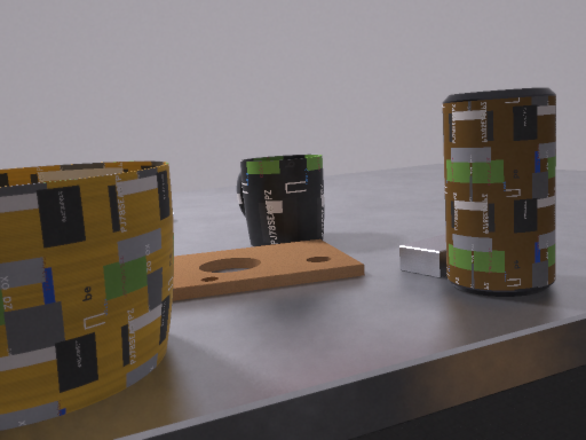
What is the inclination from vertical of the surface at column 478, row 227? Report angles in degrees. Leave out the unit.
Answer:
0
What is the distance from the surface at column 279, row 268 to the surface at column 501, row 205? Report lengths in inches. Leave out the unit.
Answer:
6
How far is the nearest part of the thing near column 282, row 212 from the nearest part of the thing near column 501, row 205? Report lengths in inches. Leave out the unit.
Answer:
6
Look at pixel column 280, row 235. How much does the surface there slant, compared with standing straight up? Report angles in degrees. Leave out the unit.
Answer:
6
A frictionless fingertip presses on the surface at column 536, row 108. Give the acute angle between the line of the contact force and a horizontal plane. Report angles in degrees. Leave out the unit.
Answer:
0
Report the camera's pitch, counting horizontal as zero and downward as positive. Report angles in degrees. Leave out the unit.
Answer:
9
